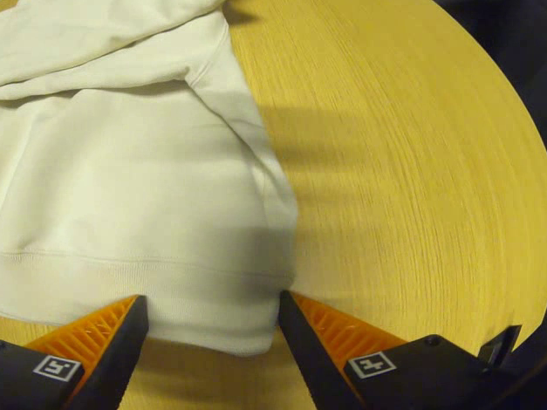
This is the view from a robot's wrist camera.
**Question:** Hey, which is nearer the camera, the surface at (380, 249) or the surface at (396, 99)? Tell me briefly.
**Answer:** The surface at (380, 249) sits closer.

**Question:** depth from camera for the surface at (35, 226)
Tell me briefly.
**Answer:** Around 11.3 centimeters.

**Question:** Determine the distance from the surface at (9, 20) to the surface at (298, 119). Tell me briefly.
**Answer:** Best guess: 39.1 centimeters.

